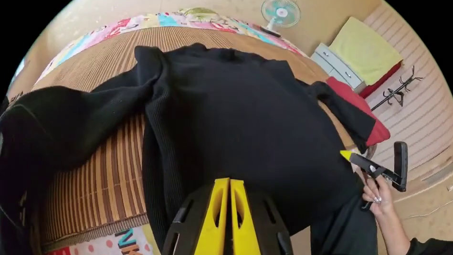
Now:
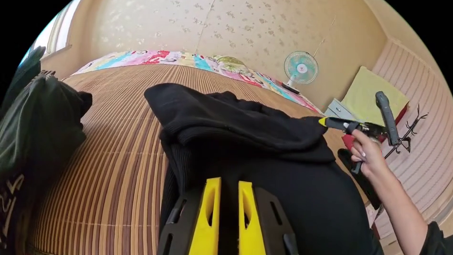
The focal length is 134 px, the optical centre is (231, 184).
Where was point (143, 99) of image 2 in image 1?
[110, 72]
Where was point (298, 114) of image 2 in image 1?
[278, 56]
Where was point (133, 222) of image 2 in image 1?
[122, 180]
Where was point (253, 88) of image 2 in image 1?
[226, 35]
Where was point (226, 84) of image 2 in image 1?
[194, 36]
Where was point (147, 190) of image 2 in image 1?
[128, 151]
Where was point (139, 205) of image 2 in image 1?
[124, 165]
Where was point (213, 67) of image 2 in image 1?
[180, 21]
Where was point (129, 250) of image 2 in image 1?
[123, 203]
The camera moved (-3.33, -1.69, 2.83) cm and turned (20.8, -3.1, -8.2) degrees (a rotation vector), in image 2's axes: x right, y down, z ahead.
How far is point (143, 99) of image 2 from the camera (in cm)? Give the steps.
In image 1: (110, 72)
Lens distortion: too large to triangulate
Depth by eye ≈ 30.6 cm
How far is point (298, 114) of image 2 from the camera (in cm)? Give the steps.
In image 1: (278, 56)
Lens distortion: too large to triangulate
Depth by eye ≈ 79.5 cm
